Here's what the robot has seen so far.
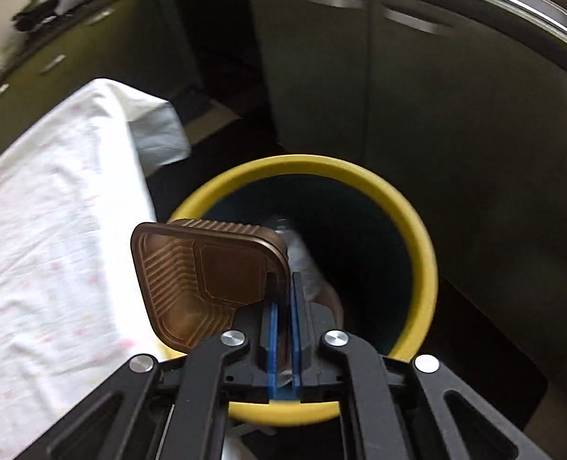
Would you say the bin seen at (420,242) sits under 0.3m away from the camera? Yep.
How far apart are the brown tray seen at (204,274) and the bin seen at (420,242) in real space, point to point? 0.170m.
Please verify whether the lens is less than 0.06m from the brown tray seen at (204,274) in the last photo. Nope.
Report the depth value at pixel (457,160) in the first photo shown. 0.476m.
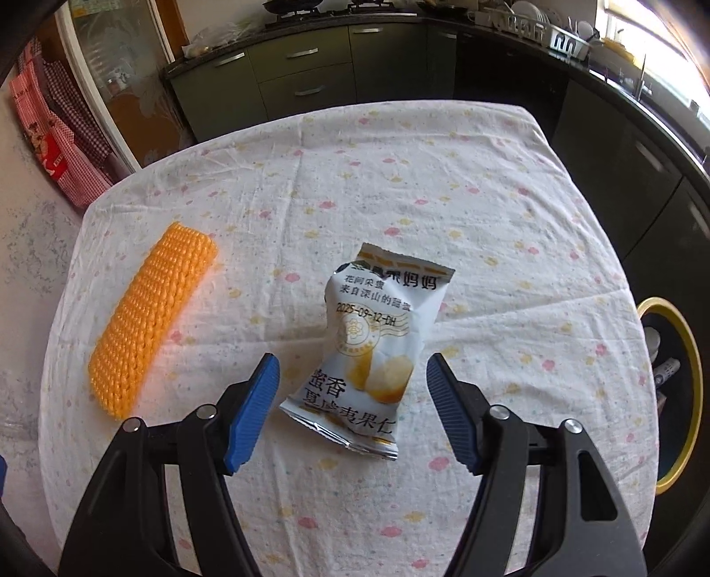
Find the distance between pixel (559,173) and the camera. 0.200m.
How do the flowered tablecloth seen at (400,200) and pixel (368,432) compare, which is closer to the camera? Pixel (368,432).
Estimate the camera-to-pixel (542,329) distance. 0.133m.
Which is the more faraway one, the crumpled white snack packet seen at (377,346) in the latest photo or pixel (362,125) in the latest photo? Pixel (362,125) in the latest photo.
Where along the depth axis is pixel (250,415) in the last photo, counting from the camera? 0.079m.
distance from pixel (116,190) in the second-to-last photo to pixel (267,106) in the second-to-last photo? 0.852m.
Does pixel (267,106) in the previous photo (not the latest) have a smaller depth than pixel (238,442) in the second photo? Nope.
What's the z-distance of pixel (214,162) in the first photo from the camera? 1.189m.
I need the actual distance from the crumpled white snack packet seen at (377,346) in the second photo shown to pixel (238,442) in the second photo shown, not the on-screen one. 0.066m.
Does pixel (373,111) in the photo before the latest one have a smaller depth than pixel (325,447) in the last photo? Nope.
